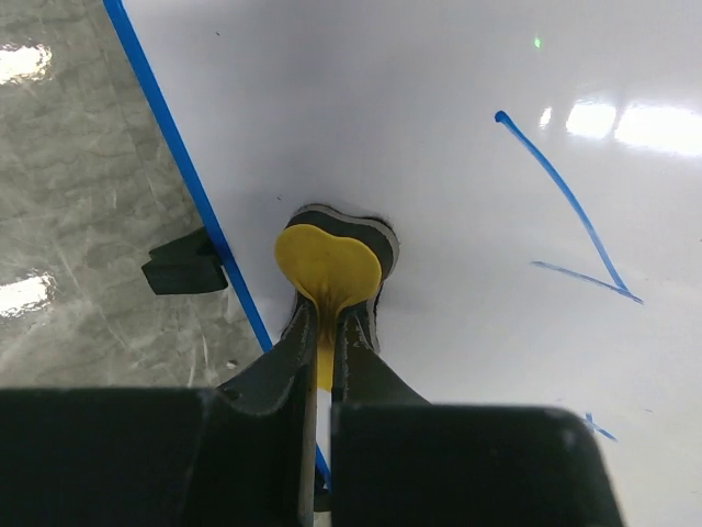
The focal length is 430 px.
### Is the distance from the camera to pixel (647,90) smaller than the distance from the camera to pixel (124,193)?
Yes

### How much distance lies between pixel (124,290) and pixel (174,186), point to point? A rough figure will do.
~5 centimeters

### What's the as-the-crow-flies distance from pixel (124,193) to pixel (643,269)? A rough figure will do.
~18 centimeters

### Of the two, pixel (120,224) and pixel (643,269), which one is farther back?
Pixel (120,224)

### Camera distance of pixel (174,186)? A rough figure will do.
~17 centimeters

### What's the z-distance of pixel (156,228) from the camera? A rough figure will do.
~17 centimeters

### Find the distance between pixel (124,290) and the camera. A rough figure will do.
~17 centimeters

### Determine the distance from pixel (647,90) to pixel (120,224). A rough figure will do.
~18 centimeters

